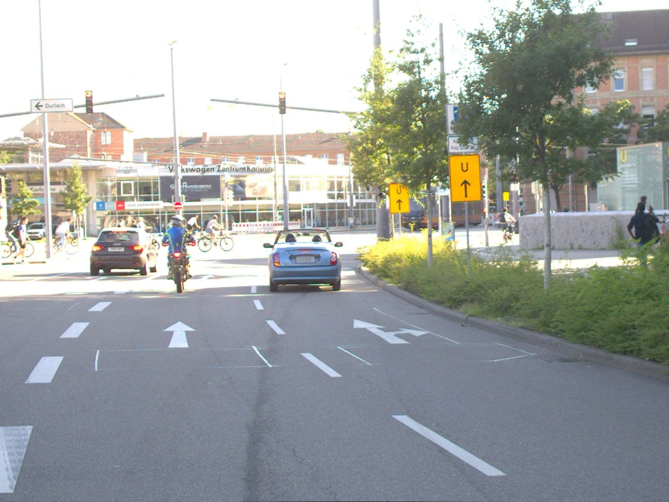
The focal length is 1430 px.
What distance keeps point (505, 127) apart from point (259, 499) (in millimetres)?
12892

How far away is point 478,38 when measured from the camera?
20217 mm

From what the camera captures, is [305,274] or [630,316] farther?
[305,274]

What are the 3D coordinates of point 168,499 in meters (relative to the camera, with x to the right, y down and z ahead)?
(-0.95, 1.41, 8.23)

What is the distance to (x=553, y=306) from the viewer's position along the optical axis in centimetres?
1921

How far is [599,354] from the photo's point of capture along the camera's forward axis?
16.2 meters

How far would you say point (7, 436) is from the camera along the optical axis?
34.8 feet

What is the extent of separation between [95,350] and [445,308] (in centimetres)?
886

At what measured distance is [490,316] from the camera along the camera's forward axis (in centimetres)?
2211

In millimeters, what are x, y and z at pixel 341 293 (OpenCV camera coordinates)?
(164, 921, 31510)

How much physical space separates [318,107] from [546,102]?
32.4m

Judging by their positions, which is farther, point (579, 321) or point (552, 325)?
point (552, 325)

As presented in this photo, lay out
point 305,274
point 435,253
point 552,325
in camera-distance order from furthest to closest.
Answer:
point 435,253
point 305,274
point 552,325

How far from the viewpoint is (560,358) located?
1658 centimetres

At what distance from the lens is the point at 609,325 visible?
1624 cm

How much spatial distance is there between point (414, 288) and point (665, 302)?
1496 centimetres

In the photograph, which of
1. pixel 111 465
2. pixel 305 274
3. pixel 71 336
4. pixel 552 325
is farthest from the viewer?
pixel 305 274

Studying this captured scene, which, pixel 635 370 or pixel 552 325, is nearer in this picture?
pixel 635 370

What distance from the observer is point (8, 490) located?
854 centimetres

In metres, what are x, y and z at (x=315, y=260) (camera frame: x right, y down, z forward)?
(-0.42, 0.22, 31.97)

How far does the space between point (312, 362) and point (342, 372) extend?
111 centimetres

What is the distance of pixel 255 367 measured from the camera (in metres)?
15.8

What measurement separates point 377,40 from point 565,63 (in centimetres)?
2455
